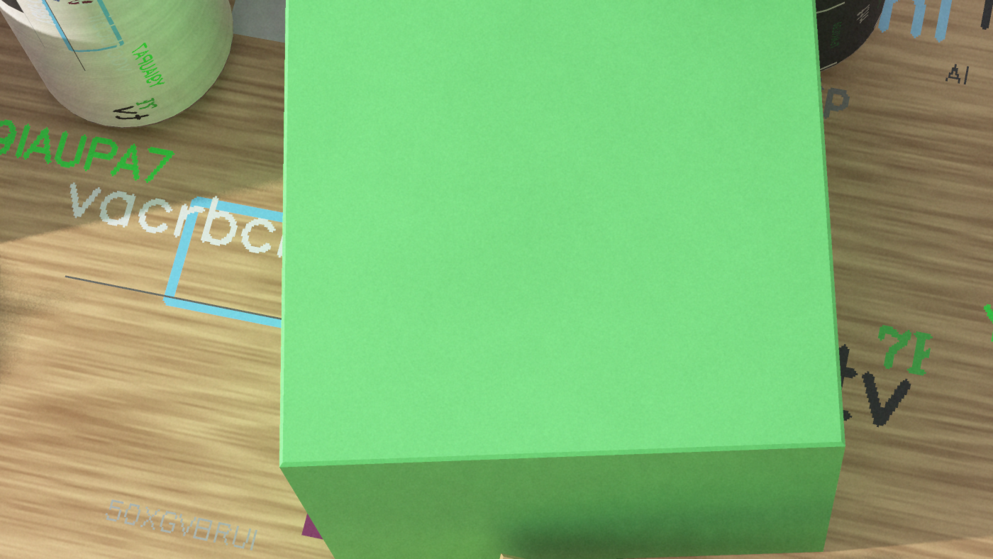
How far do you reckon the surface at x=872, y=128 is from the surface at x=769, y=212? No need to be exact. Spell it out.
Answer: twelve centimetres
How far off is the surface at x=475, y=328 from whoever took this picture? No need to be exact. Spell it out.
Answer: fifty-one centimetres
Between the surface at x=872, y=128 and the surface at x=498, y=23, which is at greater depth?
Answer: the surface at x=872, y=128
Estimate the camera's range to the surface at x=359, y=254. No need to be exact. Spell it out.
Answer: fifty-two centimetres
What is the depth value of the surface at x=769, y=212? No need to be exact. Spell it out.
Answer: fifty-two centimetres
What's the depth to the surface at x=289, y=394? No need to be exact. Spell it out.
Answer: fifty-one centimetres
